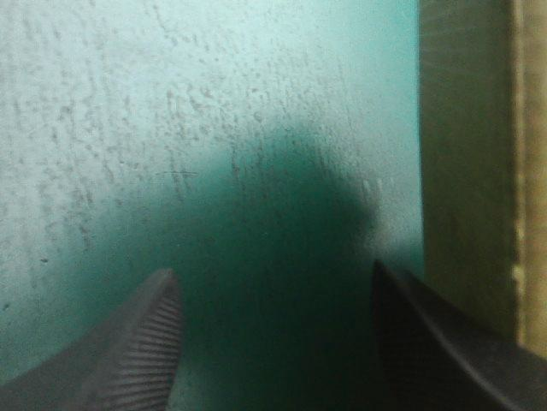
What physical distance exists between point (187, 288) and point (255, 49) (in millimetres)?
187

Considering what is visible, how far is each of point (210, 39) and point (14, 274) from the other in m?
0.201

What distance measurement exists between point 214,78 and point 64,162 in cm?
11.9

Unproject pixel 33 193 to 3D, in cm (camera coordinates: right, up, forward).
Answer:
(-13.3, -0.5, 24.0)

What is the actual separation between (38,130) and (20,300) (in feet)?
0.312

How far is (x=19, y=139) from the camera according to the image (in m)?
0.242

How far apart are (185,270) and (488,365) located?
0.220 metres

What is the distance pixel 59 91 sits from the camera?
259mm

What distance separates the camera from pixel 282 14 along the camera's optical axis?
1.140ft

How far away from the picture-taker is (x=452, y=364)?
0.235 ft

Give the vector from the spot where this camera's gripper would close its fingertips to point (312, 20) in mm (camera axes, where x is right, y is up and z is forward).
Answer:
(34, 169, 237)

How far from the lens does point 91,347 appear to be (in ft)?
0.257

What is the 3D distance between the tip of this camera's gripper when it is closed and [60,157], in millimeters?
187

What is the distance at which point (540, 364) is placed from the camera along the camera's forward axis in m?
0.068

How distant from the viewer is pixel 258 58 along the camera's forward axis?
0.329 m

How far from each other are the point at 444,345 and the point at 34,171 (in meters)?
0.237

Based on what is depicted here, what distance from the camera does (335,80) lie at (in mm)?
351

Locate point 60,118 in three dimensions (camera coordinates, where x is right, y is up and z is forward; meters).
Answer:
(-0.126, 0.039, 0.256)

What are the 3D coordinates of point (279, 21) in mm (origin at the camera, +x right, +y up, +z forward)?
(7, 132, 344)

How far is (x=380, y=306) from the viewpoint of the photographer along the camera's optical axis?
0.360ft

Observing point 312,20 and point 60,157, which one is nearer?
point 60,157
